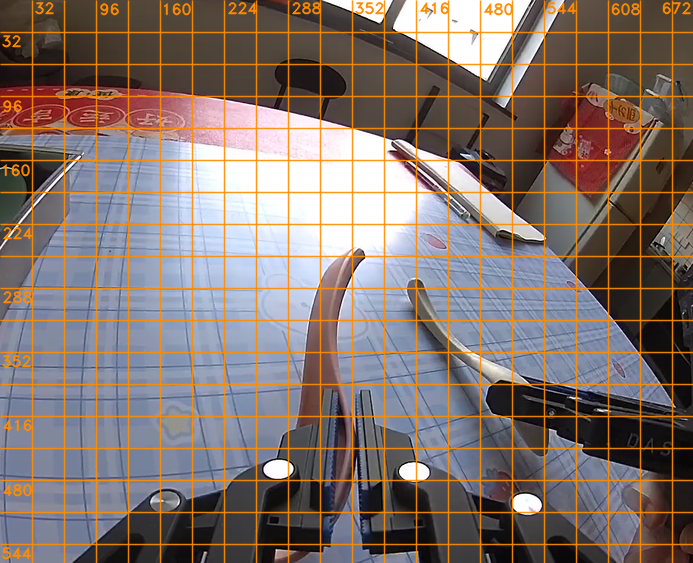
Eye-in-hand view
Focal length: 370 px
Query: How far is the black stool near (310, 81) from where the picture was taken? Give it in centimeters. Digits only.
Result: 109.1
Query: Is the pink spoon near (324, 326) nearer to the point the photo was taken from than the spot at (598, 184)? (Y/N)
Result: Y
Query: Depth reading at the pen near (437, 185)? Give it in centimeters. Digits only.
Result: 49.7
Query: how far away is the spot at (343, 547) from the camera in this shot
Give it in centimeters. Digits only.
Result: 11.4
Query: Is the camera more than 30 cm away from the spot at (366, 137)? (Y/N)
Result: Y
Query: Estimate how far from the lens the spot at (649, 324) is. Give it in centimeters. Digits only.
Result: 246.2
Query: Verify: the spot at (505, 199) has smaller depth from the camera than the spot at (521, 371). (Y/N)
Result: N
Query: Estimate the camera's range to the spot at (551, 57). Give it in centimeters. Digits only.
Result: 137.5
